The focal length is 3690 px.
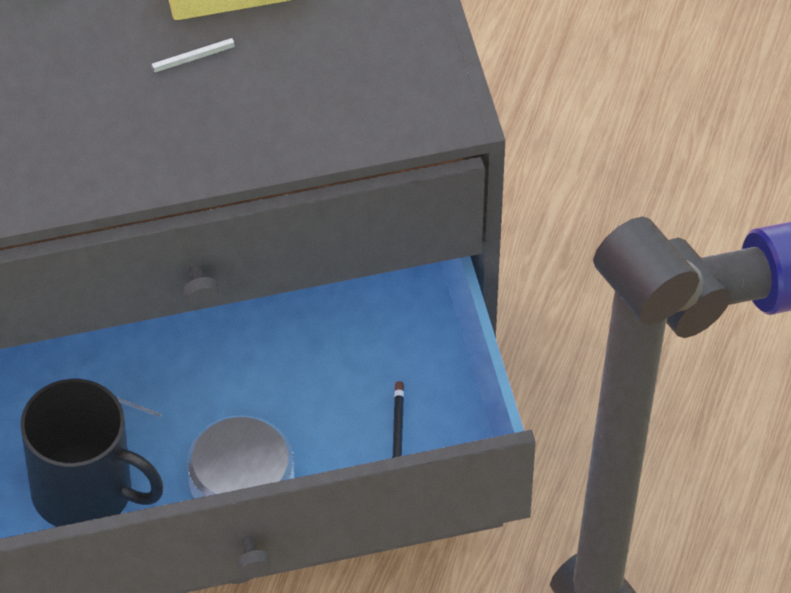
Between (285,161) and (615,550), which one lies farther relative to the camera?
(615,550)

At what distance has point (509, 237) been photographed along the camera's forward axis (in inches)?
136.33

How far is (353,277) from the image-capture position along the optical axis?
2.933 meters

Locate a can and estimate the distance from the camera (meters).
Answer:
(238,456), 2.955 meters

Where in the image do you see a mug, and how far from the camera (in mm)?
(81, 454), 2992 mm

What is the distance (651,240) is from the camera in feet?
8.959

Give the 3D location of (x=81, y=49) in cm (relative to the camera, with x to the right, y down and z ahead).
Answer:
(-24.7, -19.4, 289.7)

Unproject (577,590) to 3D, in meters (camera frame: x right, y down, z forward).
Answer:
(0.153, 0.248, 3.111)

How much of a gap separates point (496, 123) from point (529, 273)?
595 mm

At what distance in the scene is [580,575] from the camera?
10.131 feet

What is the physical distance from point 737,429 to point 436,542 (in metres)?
0.299

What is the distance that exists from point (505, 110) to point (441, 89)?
67.3 cm

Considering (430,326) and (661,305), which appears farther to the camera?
(430,326)

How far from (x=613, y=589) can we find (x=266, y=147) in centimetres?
52.1

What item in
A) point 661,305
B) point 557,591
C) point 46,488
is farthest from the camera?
point 557,591

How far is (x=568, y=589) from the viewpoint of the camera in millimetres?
3121

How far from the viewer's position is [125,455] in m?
2.895

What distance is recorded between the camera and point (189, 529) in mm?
2854

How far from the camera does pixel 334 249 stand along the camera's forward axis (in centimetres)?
289.5
